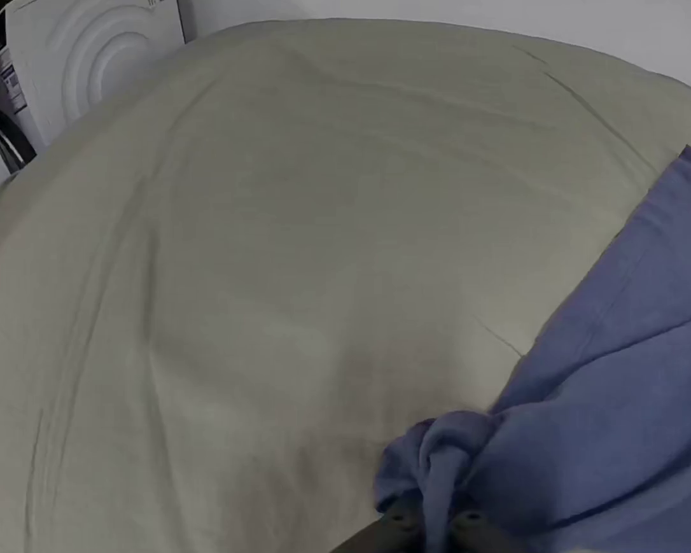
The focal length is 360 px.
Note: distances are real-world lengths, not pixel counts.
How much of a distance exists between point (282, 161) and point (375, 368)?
7.02 inches

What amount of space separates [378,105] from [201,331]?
0.251 metres

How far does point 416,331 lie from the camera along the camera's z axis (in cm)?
15.1

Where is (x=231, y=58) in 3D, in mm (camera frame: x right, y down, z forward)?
(-215, -379, 558)

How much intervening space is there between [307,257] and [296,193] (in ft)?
0.196

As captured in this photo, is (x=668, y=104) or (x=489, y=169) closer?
(x=489, y=169)

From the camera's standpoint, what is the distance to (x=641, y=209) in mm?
198

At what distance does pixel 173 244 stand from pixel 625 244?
28.1 cm

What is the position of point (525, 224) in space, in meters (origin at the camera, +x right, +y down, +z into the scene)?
(0.101, -0.033, 0.189)

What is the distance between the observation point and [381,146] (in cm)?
25.9

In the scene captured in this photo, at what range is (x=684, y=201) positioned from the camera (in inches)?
8.09

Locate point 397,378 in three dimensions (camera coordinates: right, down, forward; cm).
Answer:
(2.0, 4.0, 13.9)

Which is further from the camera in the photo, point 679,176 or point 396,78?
point 396,78

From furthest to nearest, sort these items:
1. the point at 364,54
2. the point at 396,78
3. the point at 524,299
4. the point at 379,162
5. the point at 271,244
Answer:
the point at 364,54 > the point at 396,78 > the point at 379,162 > the point at 271,244 > the point at 524,299

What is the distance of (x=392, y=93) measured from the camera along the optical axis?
1.103ft

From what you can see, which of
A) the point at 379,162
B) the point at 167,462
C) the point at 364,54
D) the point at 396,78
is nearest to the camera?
the point at 167,462

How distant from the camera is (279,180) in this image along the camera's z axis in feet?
0.798

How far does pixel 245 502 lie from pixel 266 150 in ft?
0.793

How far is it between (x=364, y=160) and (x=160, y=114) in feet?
1.048

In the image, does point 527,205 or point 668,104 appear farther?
point 668,104

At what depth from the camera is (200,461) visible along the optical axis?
0.420 feet

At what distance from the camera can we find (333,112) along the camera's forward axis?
1.022ft

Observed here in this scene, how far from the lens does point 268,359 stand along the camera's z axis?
0.153 meters
